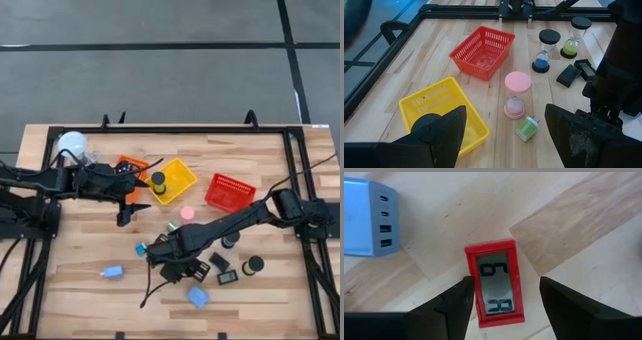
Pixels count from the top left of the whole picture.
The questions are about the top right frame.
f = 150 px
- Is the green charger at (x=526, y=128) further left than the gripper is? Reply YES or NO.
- NO
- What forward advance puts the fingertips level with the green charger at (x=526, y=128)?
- 13.5 cm
